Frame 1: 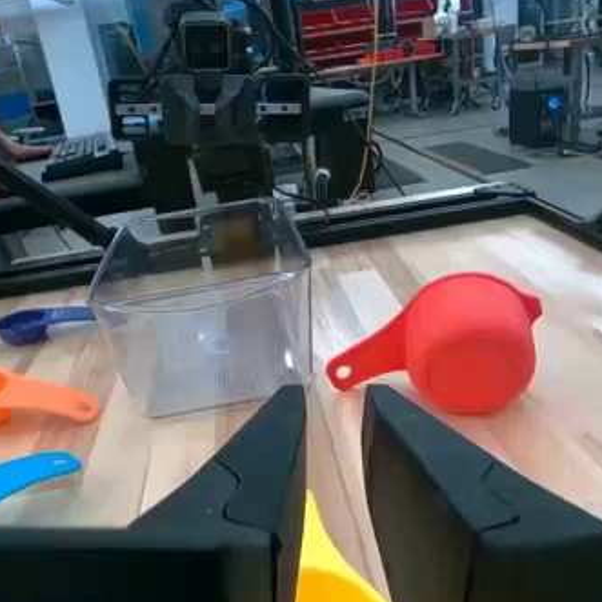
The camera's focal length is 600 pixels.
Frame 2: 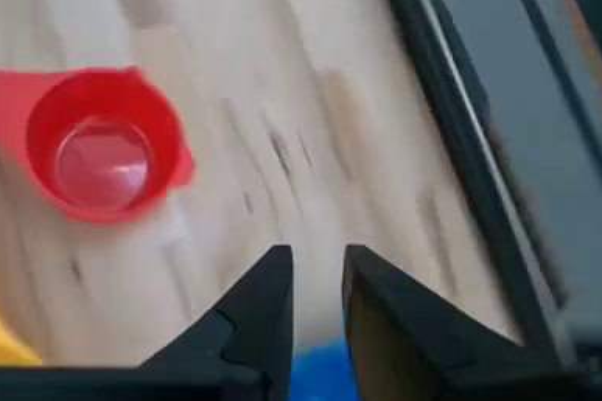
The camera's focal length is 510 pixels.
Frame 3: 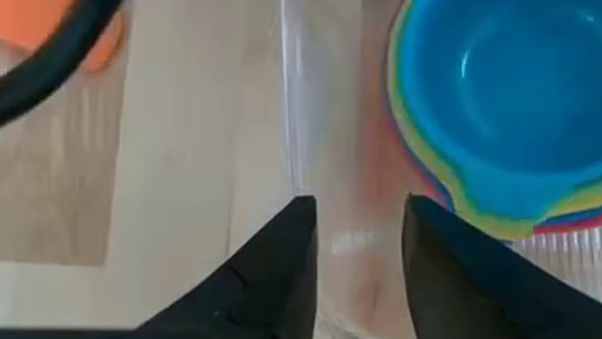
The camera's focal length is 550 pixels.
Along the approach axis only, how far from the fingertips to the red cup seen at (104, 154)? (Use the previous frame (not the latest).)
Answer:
8.5 in
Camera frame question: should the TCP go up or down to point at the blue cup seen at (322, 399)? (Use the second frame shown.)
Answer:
down
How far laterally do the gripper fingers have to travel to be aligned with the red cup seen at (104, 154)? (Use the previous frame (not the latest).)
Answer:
4.7 in to the left
